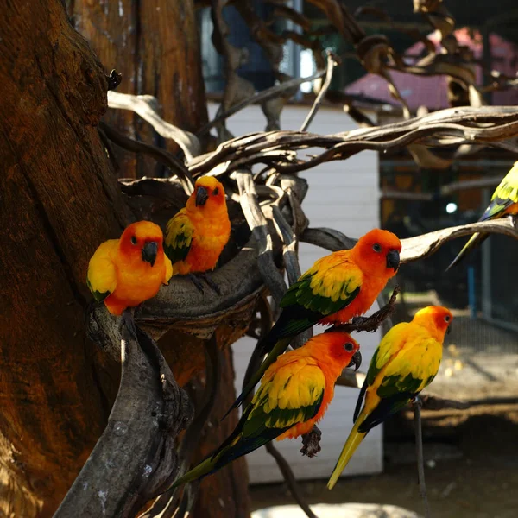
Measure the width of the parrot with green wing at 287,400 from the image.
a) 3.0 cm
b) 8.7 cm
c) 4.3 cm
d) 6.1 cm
b

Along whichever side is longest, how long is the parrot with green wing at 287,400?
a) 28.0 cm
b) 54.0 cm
a

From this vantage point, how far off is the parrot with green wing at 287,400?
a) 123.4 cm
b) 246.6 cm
a

